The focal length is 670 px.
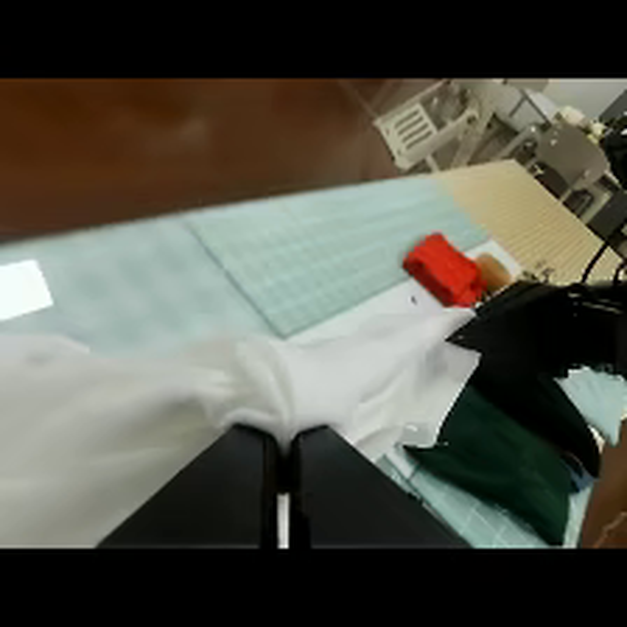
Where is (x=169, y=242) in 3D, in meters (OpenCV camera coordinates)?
(-0.176, -0.118, 0.966)

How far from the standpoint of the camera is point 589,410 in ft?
4.811

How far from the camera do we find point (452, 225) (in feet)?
5.772

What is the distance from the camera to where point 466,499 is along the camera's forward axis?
0.983 metres

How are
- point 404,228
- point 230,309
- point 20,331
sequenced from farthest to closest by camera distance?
point 404,228, point 230,309, point 20,331

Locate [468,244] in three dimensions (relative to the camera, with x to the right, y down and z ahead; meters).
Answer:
(0.454, -0.205, 1.731)

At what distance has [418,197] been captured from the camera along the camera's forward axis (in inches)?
68.49

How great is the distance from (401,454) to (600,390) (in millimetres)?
841

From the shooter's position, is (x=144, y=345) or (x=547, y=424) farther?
(x=547, y=424)

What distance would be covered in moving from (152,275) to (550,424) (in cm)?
77.7

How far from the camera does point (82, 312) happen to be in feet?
2.562

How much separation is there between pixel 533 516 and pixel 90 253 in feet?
2.474

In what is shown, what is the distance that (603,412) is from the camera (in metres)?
1.505

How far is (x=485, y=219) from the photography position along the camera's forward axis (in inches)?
77.14

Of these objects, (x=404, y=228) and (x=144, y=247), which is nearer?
(x=144, y=247)

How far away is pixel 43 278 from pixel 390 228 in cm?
89.8

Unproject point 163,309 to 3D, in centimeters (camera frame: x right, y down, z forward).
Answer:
(-16.6, -2.0, 87.0)

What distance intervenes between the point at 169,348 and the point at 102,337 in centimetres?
8.8

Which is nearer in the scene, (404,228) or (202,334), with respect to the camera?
(202,334)

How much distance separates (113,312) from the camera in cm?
81.1

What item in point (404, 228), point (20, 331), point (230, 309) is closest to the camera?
point (20, 331)

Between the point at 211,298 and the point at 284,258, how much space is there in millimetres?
228

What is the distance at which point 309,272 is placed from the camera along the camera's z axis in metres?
1.157
